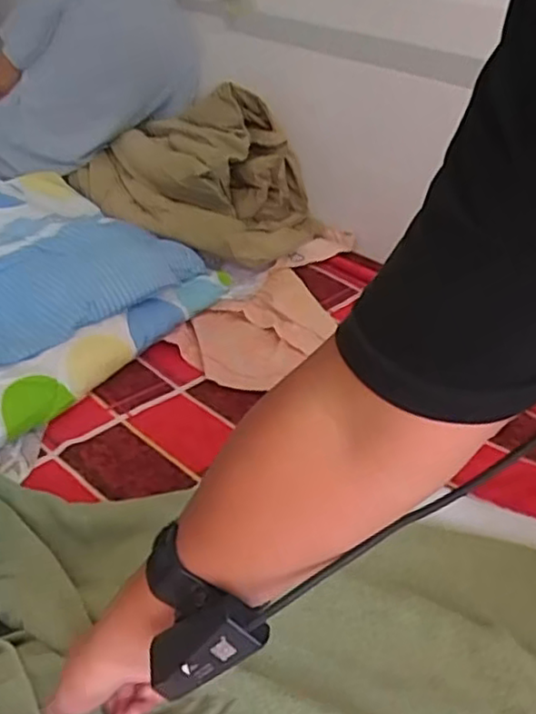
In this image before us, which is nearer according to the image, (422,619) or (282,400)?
(282,400)

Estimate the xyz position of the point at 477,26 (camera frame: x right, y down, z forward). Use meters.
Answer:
(0.398, -0.629, 1.280)

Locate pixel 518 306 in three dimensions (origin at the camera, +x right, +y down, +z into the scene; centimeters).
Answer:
(9.8, -2.0, 26.3)

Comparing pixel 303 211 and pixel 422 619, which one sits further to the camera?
pixel 303 211

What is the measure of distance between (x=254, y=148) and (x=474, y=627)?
1083 mm

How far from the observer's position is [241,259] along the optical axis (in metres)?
1.369

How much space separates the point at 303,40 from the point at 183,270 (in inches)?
21.94

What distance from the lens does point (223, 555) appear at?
1.191ft

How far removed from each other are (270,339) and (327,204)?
0.398 metres

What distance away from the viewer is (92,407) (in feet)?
3.424

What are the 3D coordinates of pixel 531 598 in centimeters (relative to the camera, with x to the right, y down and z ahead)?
(23.0, 21.1, 58.5)

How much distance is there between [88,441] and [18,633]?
37.5cm

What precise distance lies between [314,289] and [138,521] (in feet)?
2.419

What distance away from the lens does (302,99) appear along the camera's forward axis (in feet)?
4.534

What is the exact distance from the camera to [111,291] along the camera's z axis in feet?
3.703

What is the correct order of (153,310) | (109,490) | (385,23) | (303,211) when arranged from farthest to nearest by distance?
(303,211) → (385,23) → (153,310) → (109,490)

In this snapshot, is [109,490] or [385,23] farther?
[385,23]

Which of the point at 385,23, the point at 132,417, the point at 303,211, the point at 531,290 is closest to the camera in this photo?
the point at 531,290

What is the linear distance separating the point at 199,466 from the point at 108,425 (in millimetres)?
169

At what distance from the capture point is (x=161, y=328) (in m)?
1.150

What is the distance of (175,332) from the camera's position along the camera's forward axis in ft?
3.841

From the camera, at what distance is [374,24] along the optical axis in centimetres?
134.5

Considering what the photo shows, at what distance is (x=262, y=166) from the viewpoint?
1.387 meters
